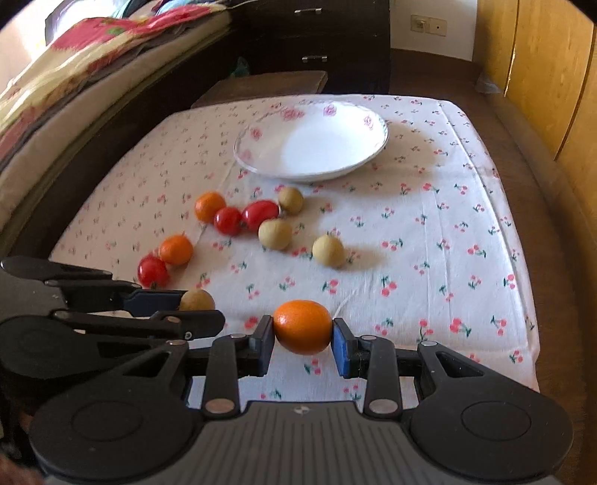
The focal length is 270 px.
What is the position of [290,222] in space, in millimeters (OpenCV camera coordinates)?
(-10, -36, 274)

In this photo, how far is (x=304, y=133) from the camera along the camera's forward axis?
358 mm

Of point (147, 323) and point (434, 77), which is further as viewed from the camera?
point (434, 77)

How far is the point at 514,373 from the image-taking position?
0.153 meters

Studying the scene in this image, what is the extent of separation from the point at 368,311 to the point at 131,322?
164 mm

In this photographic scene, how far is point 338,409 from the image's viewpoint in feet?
0.186

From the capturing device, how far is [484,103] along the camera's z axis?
88.7 centimetres

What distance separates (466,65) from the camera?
953 millimetres

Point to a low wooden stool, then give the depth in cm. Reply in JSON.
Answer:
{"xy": [261, 86], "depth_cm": 51.6}

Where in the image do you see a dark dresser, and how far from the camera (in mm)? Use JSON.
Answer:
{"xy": [317, 41], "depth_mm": 788}

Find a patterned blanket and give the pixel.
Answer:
[75,67]

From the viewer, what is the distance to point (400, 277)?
22.2cm

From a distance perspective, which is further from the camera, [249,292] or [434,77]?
[434,77]

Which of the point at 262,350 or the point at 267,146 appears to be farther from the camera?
the point at 267,146

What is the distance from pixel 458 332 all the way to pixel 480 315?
0.026m

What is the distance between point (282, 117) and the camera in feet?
1.199

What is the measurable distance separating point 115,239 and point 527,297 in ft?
1.490

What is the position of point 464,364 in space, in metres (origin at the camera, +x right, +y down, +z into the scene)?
(0.050, 0.032, 0.070)

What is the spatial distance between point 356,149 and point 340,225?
0.115 meters

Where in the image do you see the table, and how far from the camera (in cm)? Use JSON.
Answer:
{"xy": [485, 231], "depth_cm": 23.0}

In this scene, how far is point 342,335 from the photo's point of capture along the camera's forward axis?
11.6 centimetres
